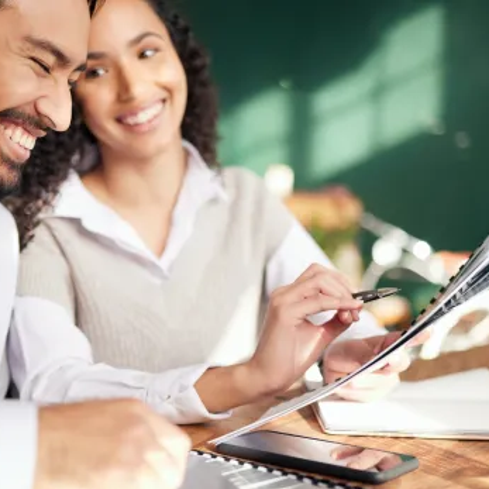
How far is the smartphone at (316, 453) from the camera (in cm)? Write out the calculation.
Edges: (225, 440), (406, 472)
Real size parallel to the image plane ≈ 20.4 cm
Apparent size = √((406 − 225)² + (472 − 440)²) = 184 px
Focal length ≈ 980 px
Distance = focal length × real size ÷ apparent size = 980 × 20.4 ÷ 184 = 108.7 cm
